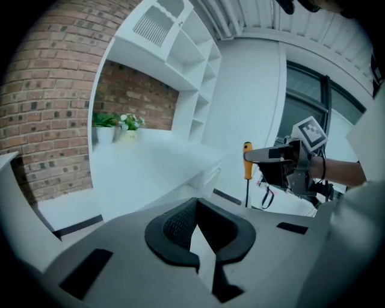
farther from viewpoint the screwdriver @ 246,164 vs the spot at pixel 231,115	spot at pixel 231,115
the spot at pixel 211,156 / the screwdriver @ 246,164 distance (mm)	479
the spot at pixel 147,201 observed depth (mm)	185
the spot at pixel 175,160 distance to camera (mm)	450
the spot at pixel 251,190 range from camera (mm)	1096
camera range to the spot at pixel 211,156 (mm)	678
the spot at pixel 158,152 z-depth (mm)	489
